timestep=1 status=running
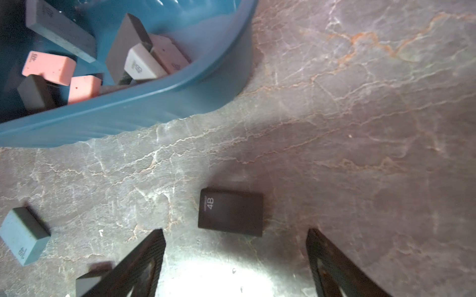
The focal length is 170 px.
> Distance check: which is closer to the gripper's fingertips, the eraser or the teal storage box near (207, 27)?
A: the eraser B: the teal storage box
B
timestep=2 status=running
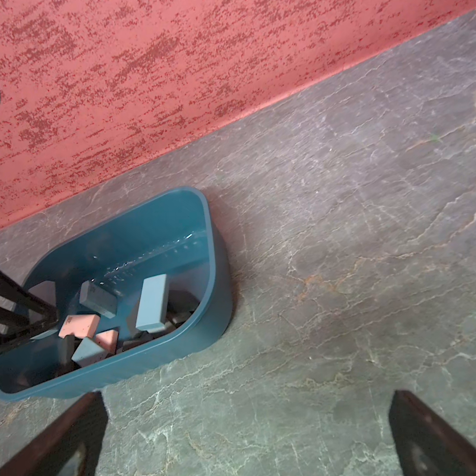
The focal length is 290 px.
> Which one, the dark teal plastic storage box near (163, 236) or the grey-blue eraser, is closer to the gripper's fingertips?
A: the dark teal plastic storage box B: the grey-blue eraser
B
